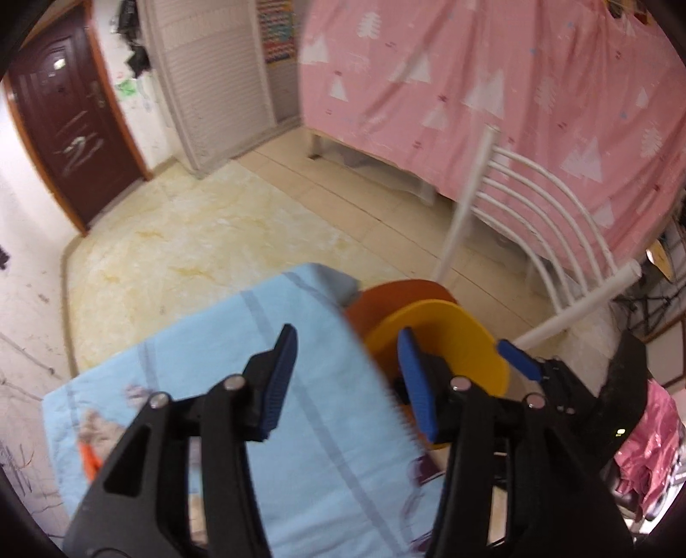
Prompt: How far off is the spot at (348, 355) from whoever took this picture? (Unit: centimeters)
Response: Maybe 25.6 cm.

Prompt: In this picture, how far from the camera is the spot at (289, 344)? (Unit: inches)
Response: Somewhere near 4.2 in.

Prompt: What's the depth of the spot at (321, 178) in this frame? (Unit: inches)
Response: Maybe 63.2 in.

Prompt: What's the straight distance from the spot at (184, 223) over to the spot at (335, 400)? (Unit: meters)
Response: About 1.637 m, straight-line.

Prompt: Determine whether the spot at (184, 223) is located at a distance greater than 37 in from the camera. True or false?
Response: True

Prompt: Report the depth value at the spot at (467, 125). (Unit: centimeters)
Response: The spot at (467, 125) sits about 92.2 cm away.

